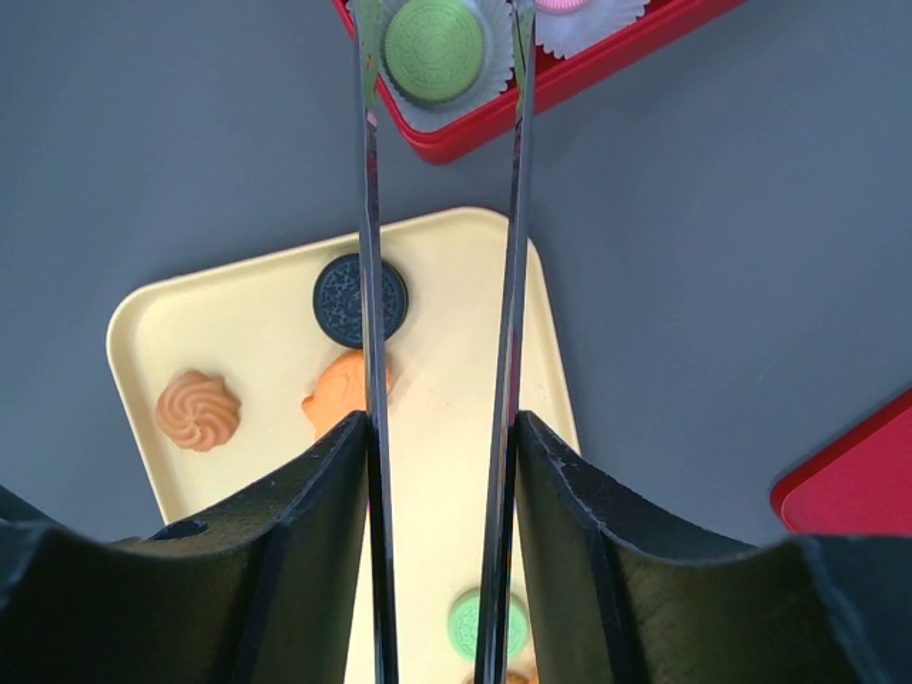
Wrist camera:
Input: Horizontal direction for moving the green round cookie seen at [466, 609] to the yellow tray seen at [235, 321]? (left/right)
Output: left
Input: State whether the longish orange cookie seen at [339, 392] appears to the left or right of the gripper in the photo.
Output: left
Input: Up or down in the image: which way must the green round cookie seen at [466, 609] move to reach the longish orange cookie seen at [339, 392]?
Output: up
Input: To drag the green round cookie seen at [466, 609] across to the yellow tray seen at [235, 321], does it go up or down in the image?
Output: up
